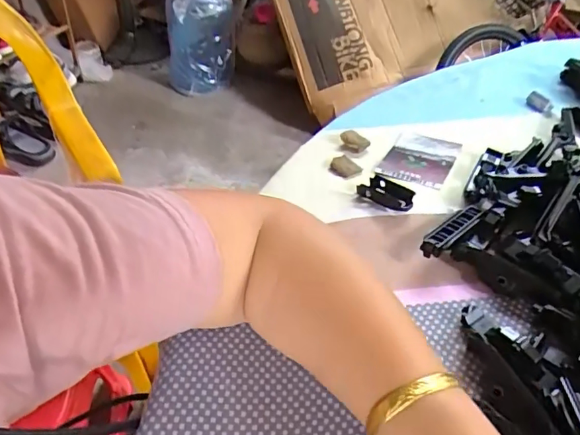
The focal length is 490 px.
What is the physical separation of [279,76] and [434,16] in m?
0.87

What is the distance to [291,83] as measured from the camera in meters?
2.63

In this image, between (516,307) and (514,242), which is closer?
(516,307)

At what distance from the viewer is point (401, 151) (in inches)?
19.01

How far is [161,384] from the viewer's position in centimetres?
29.4

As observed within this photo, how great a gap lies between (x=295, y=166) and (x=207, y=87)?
6.688 ft

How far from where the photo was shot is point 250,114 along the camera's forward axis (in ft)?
7.52

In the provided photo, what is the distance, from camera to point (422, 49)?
2453 millimetres

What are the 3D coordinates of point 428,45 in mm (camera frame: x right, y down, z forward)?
(666, -823, 2361)

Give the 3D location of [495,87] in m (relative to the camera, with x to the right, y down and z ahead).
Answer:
(0.237, -0.150, 0.570)

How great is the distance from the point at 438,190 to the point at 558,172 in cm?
9.9

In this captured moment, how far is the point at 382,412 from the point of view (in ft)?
0.77

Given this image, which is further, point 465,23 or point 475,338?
point 465,23

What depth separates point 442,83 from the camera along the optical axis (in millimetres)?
591

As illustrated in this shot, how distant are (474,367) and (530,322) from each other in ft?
0.18

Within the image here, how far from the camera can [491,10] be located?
211.5cm

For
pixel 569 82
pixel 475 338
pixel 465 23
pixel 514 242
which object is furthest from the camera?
pixel 465 23

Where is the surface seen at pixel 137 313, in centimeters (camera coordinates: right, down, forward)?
(-7.8, 4.9, 25.3)

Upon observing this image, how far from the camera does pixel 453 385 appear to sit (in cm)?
23.5

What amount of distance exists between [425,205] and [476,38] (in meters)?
1.78

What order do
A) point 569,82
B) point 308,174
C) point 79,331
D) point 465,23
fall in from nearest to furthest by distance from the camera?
point 79,331
point 308,174
point 569,82
point 465,23

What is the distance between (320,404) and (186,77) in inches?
92.91

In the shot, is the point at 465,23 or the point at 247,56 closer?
the point at 465,23
